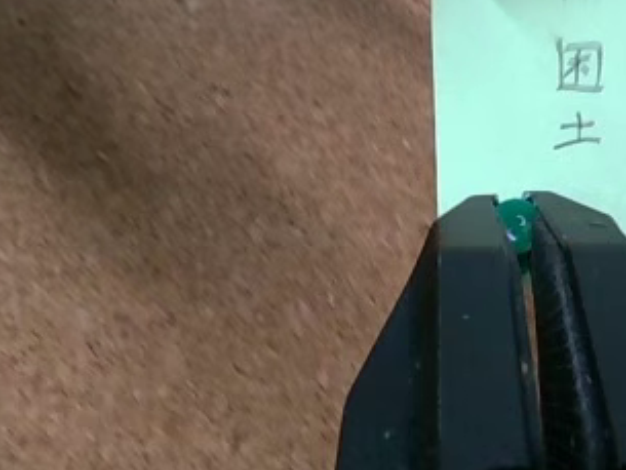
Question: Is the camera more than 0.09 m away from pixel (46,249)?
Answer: Yes

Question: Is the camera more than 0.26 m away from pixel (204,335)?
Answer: No

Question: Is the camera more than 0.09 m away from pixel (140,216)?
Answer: Yes

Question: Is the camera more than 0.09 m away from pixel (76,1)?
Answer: Yes

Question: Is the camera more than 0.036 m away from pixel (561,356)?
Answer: Yes

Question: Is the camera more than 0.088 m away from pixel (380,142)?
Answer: Yes

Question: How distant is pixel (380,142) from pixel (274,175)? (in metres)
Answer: 0.026 m

